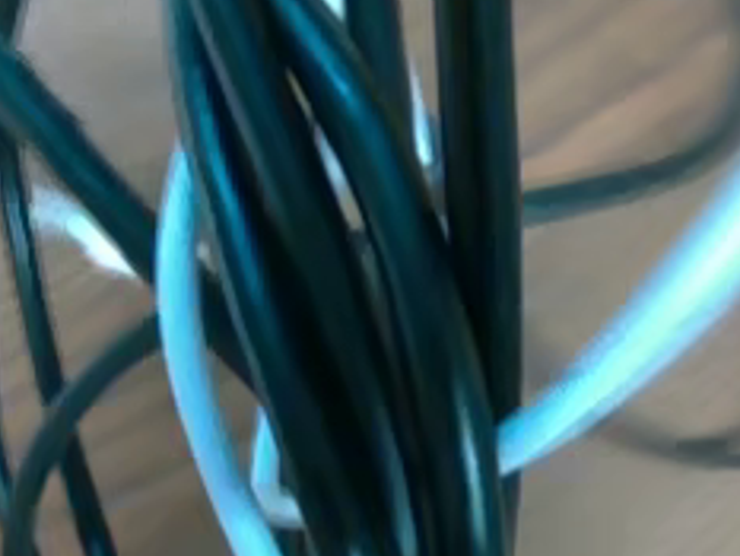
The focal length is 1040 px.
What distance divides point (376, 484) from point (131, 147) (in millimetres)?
290

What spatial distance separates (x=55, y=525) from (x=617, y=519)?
159mm

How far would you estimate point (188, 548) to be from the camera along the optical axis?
0.287 meters

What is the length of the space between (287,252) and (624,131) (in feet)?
0.895

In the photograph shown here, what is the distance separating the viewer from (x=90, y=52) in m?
0.374

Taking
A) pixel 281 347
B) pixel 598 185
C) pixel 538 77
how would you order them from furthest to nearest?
pixel 538 77 > pixel 598 185 > pixel 281 347

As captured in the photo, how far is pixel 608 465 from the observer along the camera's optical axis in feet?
0.934

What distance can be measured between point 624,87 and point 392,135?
27.6 centimetres

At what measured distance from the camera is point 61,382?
1.015 ft

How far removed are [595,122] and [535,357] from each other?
0.282 ft

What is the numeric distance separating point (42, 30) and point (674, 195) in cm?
22.6

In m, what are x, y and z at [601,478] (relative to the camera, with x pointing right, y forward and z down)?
(0.065, 0.283, 0.056)

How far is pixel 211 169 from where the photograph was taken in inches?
3.22

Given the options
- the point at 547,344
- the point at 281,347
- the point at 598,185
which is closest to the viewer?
the point at 281,347

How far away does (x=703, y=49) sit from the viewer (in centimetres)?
34.7

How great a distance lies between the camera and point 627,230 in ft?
1.045

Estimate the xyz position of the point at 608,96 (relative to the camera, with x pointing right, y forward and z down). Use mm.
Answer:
(79, 342, -59)

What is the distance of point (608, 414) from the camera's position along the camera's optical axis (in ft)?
0.957

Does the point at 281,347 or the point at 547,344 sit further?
the point at 547,344

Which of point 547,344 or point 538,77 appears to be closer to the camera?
point 547,344

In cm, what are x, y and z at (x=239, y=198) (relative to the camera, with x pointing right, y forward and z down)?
(-1.0, 8.1, -0.6)

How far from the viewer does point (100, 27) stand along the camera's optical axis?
379 mm
